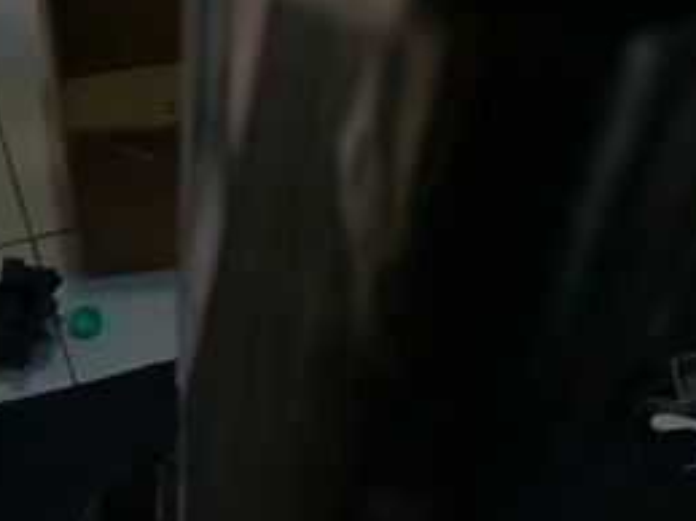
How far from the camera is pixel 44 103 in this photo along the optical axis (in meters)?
1.140

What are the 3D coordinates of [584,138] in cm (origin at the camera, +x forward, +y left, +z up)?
(4.6, -0.9, 0.5)

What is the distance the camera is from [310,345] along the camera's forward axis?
5.3cm

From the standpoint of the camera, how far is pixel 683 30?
0.044m

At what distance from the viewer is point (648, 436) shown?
0.916 meters

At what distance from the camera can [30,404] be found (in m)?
0.885

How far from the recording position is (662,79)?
0.148 ft

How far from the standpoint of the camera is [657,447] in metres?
0.911

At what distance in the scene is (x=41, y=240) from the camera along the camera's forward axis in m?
1.015

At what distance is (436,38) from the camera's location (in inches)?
1.76
